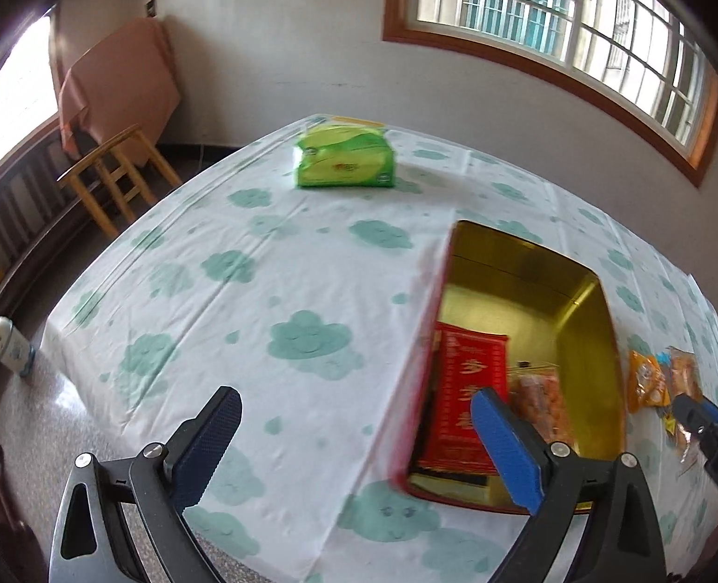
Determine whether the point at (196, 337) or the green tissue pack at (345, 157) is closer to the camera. the point at (196, 337)
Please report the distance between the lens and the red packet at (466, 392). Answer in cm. roughly 17.0 cm
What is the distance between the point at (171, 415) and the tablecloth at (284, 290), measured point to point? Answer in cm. roughly 14.9 cm
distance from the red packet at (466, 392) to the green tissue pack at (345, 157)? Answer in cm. roughly 30.9 cm
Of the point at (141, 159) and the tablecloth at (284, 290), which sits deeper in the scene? the point at (141, 159)
